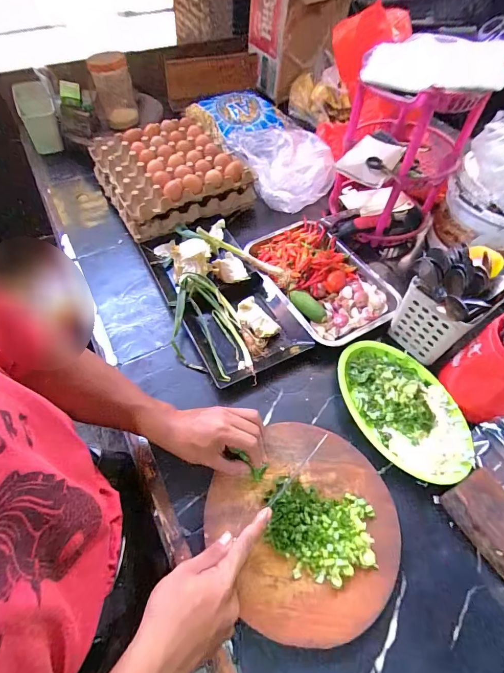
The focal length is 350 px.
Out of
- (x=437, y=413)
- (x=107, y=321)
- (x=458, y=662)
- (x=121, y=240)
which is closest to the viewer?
(x=458, y=662)

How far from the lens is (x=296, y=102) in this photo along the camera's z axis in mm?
1080

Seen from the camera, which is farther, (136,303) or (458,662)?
(136,303)

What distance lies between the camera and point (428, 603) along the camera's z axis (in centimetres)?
46.3

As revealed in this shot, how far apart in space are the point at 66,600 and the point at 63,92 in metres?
1.153

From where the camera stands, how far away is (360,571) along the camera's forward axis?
18.09 inches

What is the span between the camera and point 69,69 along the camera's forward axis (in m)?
0.970

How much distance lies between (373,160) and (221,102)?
1.886 ft

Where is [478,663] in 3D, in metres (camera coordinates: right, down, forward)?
(0.265, 0.384, 0.436)

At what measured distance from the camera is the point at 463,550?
0.495 meters

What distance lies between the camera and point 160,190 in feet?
2.452

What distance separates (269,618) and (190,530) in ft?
0.454

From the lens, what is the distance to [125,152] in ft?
2.820

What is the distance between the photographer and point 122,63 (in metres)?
0.903

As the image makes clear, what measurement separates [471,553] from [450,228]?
1.880ft

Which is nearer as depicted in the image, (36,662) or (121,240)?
(36,662)

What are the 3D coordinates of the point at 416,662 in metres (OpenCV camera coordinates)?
(0.191, 0.381, 0.430)

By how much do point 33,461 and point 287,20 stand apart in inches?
51.64

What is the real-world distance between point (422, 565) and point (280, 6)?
4.480 feet

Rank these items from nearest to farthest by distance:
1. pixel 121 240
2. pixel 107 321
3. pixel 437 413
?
pixel 437 413 < pixel 107 321 < pixel 121 240

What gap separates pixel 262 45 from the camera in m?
1.069

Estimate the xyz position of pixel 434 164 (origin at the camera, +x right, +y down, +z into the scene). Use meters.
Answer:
(0.386, -0.365, 0.762)

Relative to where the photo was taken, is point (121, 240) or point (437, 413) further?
point (121, 240)
